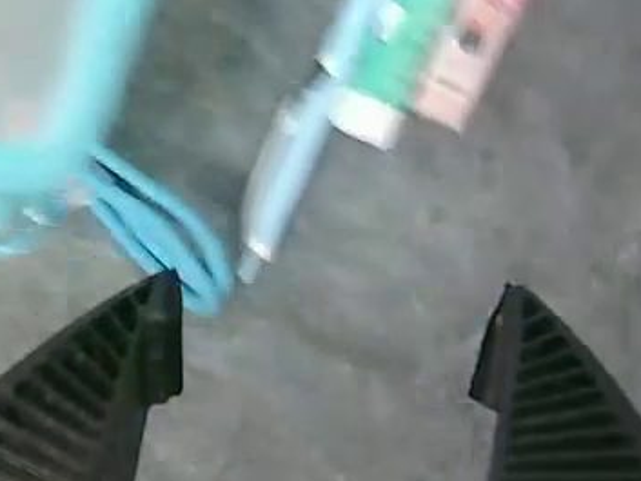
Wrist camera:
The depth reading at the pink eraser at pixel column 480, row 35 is 25.4 centimeters.
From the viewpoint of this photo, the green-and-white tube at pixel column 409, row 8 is 24.8 centimeters away.
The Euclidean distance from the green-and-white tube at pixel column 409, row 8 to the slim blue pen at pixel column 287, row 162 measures 6.1 centimeters.
